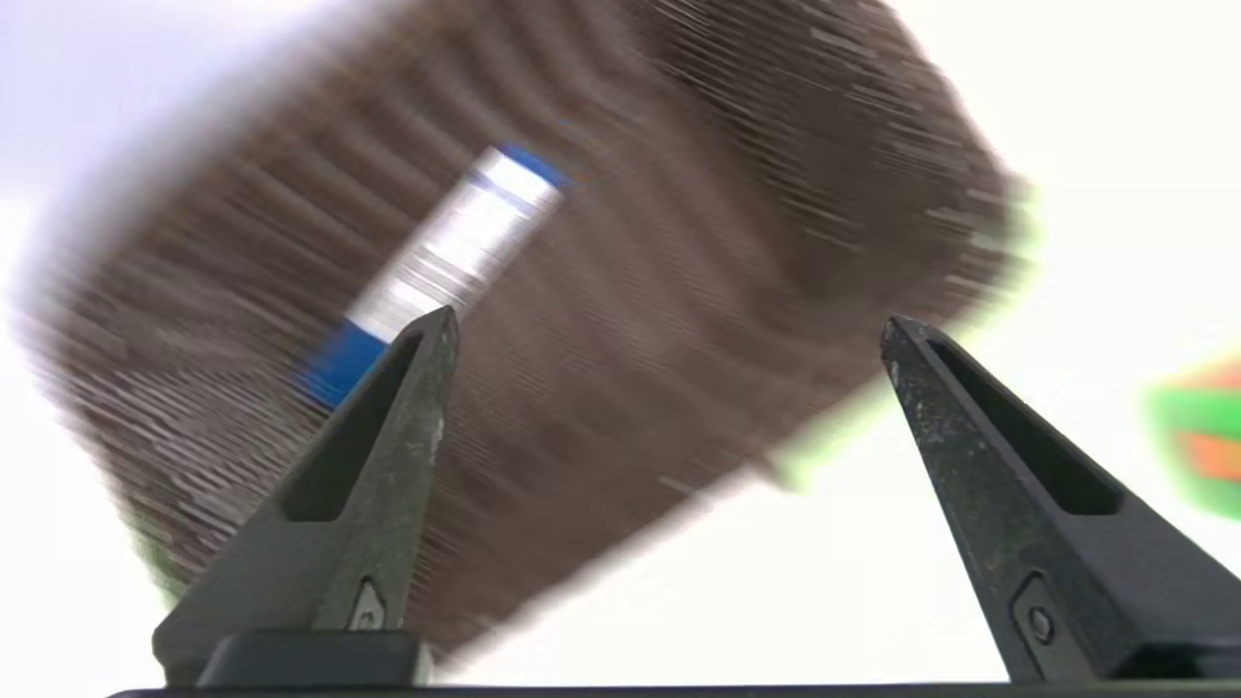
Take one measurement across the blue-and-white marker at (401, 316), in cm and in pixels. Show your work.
True span ≈ 14.8 cm
Edges: (326, 403), (538, 159)
Span in pixels = √((538 - 326)² + (403 - 159)²) = 323 px
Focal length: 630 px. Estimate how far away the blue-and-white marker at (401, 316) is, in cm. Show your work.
Distance = focal length · true span / span in pixels = 630 · 14.8 / 323 = 28.9 cm
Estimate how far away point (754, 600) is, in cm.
27.3
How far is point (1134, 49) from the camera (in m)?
0.27
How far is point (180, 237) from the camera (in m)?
0.25
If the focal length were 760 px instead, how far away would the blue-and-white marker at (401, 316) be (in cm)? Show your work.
Distance = focal length · true span / span in pixels = 760 · 14.8 / 323 = 34.8 cm
